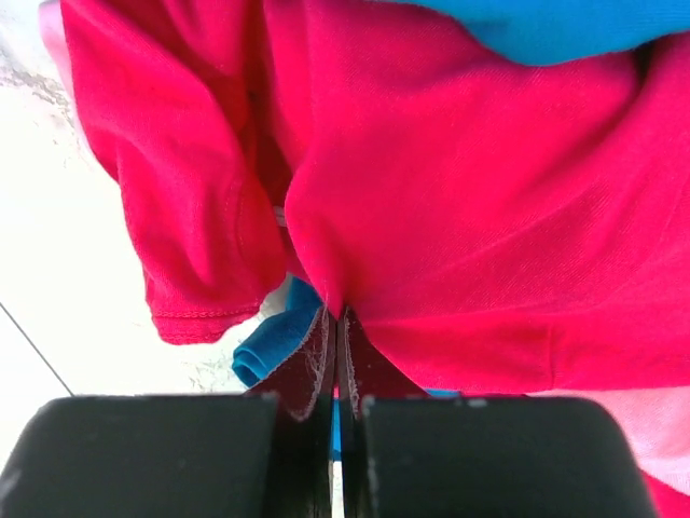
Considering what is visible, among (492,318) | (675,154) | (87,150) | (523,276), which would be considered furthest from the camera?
(87,150)

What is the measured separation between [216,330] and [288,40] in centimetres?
9.4

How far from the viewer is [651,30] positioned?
3.12 inches

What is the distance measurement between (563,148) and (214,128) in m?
0.10

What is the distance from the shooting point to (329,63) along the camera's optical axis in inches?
4.17

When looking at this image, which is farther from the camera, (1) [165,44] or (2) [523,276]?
(1) [165,44]

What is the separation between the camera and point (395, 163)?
0.11m

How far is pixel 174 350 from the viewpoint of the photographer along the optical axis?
23.0 centimetres

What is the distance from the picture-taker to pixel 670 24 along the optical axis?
0.08 meters

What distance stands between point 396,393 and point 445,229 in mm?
53

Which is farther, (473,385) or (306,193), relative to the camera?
(473,385)

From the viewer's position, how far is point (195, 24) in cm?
13.5

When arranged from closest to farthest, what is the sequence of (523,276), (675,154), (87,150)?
(675,154)
(523,276)
(87,150)

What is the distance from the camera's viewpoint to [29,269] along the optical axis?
0.23 meters

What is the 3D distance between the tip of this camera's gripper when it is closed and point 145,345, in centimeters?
13.7

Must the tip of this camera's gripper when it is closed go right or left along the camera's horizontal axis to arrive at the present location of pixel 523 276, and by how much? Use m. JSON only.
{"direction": "right", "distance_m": 0.050}

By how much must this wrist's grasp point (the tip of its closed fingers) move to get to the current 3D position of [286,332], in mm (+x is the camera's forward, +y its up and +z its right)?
(26, -9, -22)

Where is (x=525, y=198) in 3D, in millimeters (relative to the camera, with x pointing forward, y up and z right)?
(104, 15, 45)

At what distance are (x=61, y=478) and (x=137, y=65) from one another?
5.66 inches

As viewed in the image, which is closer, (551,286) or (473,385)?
(551,286)

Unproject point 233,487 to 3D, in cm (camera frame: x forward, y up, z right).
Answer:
(3.0, -1.6, -0.8)

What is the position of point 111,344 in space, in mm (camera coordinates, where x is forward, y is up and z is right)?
(232, -47, -128)

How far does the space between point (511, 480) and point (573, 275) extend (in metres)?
0.09

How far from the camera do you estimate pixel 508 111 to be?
97 millimetres

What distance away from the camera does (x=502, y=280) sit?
115mm

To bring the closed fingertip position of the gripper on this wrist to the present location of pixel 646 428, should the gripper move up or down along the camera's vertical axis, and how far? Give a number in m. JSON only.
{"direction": "down", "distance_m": 0.035}

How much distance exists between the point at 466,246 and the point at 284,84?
0.07m
